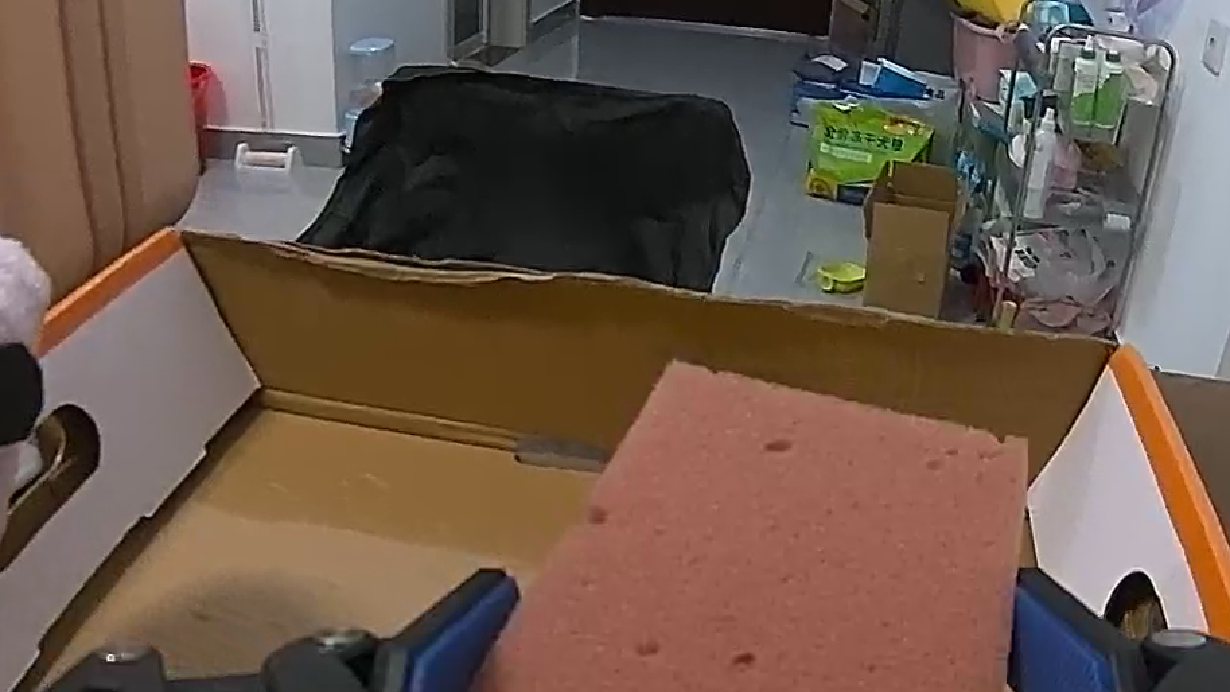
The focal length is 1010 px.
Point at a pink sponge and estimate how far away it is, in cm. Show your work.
Pixel: (774, 621)
Endpoints: (522, 588), (1006, 681)
Apparent size = sqrt((1006 - 522)^2 + (681 - 588)^2) = 493 px
True size: about 6.6 cm
Depth = focal length * true size / apparent size = 1010 * 6.6 / 493 = 13.5 cm
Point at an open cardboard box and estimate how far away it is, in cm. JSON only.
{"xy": [626, 325], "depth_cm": 31.4}
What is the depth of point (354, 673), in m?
0.10
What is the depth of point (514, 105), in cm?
115.4
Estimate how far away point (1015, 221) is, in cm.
189.9
